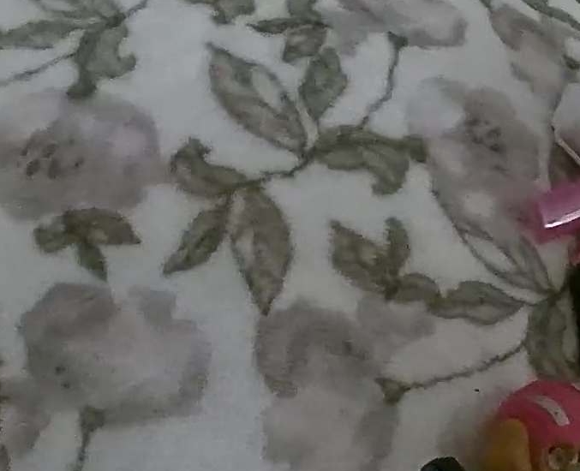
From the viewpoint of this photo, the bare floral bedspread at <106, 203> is 0.171 metres away.
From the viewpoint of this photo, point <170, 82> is 0.192 metres away.
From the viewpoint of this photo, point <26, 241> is 0.163 metres away.
